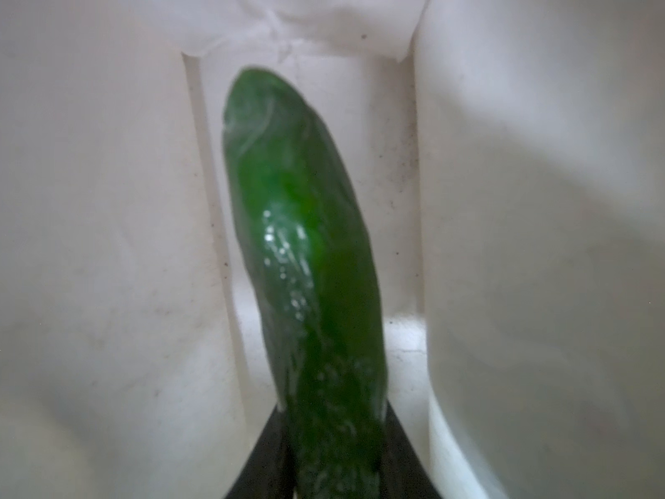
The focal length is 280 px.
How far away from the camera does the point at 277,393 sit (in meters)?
0.068

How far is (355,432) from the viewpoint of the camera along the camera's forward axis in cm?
6.3

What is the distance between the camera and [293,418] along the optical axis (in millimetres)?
64

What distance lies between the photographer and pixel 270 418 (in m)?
0.078

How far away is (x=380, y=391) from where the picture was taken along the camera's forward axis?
66 mm

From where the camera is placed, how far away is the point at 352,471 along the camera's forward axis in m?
0.064

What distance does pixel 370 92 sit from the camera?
0.419 feet

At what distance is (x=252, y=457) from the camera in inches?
2.60
